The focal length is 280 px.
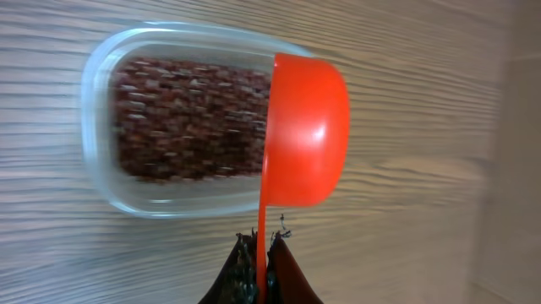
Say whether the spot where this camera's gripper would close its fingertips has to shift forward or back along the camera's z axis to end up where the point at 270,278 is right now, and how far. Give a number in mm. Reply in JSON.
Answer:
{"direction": "back", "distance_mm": 24}

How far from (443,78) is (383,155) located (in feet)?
0.466

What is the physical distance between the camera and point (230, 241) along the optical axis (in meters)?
0.269

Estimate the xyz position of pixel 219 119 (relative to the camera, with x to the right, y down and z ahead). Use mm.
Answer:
(-38, -25, 215)

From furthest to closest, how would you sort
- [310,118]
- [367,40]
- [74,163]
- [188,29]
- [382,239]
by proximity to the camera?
1. [382,239]
2. [367,40]
3. [74,163]
4. [188,29]
5. [310,118]

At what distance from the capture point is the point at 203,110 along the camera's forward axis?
0.209 m

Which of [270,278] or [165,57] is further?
[165,57]

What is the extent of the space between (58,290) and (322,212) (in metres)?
0.249

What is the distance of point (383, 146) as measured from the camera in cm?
33.7

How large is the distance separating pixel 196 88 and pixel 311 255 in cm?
22.5

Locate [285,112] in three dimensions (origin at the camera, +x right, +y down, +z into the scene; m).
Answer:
(0.006, -0.013, 0.093)

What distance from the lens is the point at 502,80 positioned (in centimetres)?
42.6

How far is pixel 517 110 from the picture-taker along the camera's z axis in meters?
0.425

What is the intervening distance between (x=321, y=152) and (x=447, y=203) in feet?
1.351

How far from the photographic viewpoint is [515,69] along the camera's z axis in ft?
1.388

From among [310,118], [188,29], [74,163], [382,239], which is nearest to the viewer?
[310,118]

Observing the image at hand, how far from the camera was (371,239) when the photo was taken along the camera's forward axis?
35.2 centimetres

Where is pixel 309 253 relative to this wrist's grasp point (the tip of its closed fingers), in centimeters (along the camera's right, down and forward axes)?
(4.8, 8.3, 21.8)

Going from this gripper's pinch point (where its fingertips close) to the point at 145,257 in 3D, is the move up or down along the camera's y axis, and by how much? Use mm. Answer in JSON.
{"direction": "down", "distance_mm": 58}

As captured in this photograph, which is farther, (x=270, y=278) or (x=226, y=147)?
(x=226, y=147)

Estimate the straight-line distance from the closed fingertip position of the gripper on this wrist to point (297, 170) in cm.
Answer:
3.0

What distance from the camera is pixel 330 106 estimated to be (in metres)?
0.096

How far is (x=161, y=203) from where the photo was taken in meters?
0.176

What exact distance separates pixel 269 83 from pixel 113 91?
11.8cm

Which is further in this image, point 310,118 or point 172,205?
point 172,205

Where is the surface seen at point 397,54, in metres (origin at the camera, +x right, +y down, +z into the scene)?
(0.155, -0.115, 0.326)

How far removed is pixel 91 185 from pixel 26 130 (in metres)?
0.056
